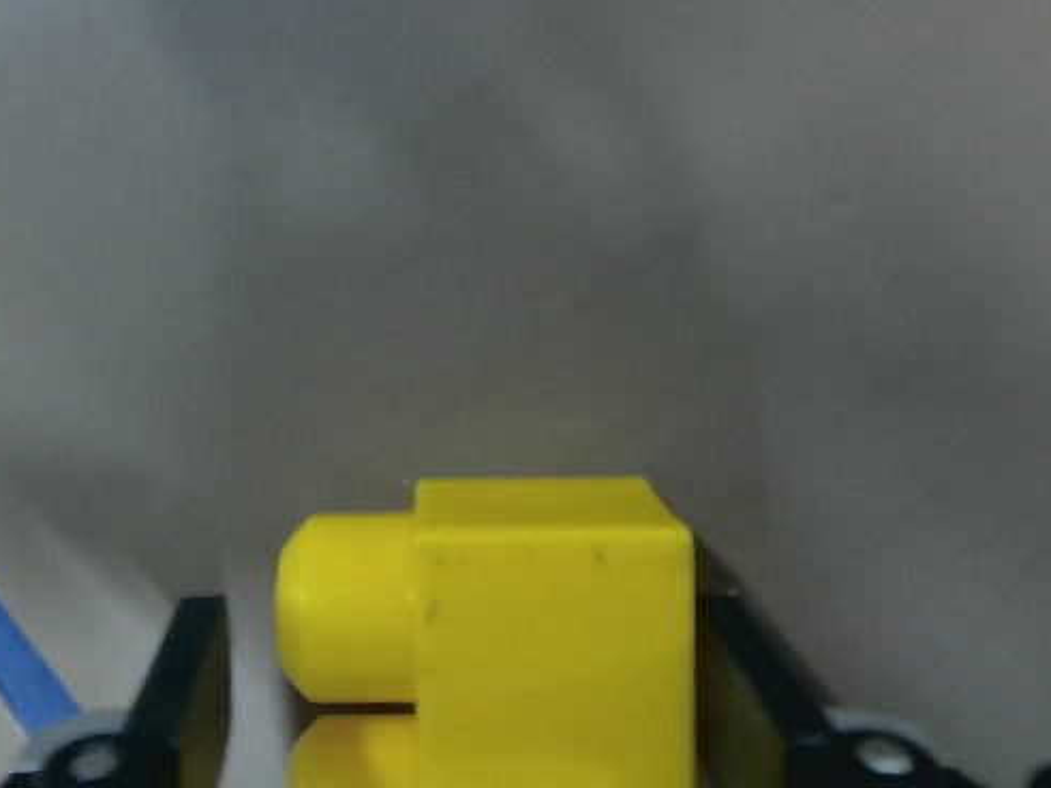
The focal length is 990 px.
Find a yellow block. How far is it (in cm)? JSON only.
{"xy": [510, 607], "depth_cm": 13.0}
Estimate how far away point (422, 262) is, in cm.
15.2
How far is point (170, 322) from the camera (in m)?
0.153
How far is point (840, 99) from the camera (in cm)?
14.9
